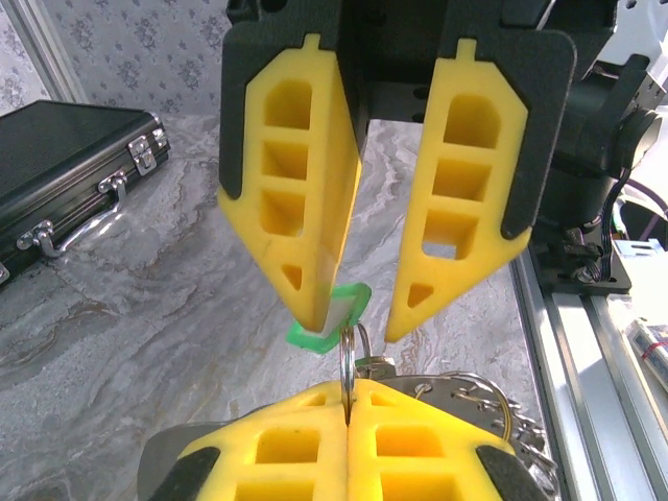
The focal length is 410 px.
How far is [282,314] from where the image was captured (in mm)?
330

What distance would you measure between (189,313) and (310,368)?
0.116 metres

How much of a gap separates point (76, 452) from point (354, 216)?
0.295m

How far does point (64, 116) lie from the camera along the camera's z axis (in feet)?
1.601

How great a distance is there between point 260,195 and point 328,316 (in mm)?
38

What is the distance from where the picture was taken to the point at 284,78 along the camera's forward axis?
3.44 inches

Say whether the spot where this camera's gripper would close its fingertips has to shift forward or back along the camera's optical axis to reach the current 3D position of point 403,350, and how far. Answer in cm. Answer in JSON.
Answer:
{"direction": "forward", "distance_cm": 20.6}

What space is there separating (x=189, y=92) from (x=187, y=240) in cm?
42.6

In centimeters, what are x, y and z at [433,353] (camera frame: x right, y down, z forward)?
(6.8, 7.4, 29.6)

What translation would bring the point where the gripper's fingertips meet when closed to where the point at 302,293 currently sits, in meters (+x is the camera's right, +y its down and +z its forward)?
(-0.010, -0.025, 0.001)

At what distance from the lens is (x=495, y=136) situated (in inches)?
3.27

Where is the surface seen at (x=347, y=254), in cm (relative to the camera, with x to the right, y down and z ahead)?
(0.7, 0.3, 38.0)

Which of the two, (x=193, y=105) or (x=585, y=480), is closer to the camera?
(x=585, y=480)

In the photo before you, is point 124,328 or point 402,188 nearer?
point 124,328

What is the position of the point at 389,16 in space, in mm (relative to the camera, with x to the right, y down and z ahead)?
(12, -57, 98)

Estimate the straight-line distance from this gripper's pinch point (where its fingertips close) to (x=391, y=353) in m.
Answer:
0.211

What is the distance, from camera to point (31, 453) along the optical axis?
254 mm

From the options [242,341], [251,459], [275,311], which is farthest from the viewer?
[275,311]

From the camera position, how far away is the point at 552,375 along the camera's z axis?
27.8 centimetres

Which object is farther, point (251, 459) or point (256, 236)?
point (256, 236)

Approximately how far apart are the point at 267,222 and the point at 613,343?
0.302 m

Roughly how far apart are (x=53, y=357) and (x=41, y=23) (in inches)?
25.15

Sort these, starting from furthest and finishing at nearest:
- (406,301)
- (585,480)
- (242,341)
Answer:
(242,341), (585,480), (406,301)

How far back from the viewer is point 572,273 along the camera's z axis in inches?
13.26

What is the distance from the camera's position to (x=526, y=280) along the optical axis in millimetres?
345

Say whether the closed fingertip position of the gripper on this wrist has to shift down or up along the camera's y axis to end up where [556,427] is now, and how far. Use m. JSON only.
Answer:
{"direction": "down", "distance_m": 0.075}

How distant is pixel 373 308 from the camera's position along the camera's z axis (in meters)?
0.330
